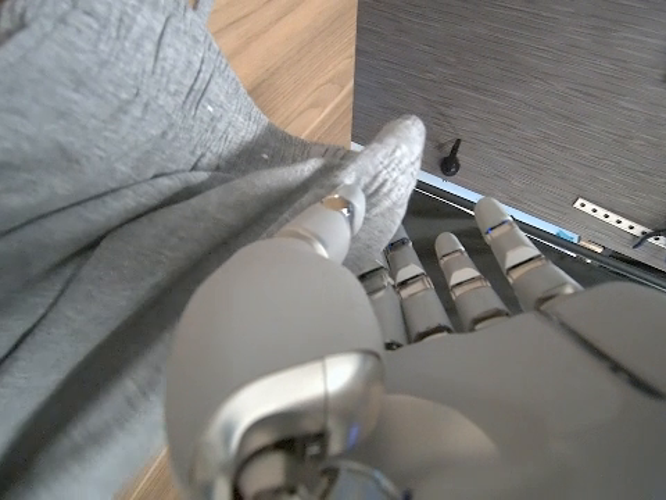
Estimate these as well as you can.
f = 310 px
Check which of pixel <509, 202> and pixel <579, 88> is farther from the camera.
pixel <509, 202>
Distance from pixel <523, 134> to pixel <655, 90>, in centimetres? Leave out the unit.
37.3
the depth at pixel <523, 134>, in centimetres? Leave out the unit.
118.0
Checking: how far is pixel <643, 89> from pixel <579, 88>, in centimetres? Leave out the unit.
17.6
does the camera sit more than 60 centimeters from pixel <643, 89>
Yes.
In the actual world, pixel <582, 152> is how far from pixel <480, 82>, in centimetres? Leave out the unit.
44.3
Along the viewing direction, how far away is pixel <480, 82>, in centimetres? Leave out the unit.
118.6
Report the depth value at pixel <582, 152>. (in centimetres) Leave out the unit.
111.8
